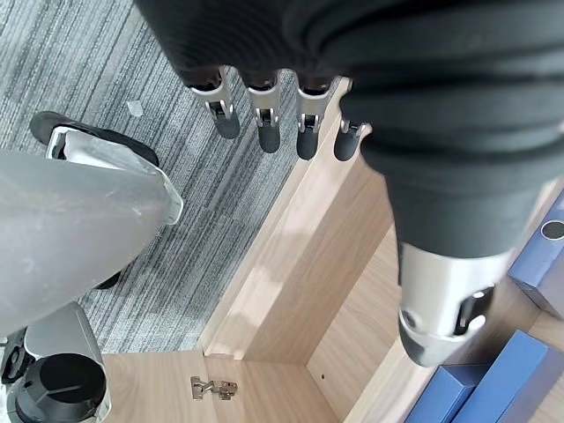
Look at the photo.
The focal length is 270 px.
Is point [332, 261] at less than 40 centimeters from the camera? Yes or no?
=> no
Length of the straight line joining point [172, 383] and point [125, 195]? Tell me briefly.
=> About 50.4 centimeters, straight-line.
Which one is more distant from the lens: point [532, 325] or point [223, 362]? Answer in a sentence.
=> Point [223, 362] is further away.
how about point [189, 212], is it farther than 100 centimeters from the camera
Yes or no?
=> no
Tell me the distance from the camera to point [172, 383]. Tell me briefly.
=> About 54.7 centimeters from the camera.
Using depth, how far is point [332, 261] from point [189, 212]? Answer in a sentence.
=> That's roughly 36.2 centimeters.
